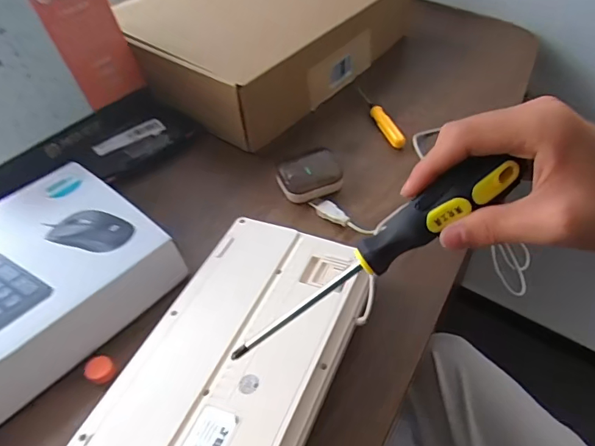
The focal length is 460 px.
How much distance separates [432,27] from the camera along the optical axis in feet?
2.373

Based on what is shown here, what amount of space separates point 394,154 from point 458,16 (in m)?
0.415

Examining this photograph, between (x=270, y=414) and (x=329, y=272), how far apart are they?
12.0 cm

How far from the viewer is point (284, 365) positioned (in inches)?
12.79

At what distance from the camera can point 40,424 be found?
1.135 ft

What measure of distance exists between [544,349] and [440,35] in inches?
32.51

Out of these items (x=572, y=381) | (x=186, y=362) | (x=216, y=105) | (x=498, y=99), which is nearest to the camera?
(x=186, y=362)

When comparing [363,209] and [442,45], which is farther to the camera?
[442,45]

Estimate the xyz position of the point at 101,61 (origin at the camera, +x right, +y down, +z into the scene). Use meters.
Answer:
(-0.215, -0.179, 0.546)

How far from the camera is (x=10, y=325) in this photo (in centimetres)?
35.5

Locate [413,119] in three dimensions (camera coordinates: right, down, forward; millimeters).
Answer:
(149, -132, 583)

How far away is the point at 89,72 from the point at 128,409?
1.252 ft

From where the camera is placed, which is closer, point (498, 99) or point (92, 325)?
point (92, 325)

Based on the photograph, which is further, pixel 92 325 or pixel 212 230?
pixel 212 230

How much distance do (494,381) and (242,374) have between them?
362 mm

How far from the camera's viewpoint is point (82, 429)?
1.038 feet

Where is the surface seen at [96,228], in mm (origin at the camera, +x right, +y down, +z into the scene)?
(-166, 5, 411)

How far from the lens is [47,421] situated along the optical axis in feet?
1.139

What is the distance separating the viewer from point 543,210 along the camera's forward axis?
21.6cm

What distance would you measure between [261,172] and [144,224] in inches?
5.92

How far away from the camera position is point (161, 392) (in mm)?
327

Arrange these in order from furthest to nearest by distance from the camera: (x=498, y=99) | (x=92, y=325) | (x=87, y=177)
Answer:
(x=498, y=99)
(x=87, y=177)
(x=92, y=325)

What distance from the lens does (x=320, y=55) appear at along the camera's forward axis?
55.7 cm
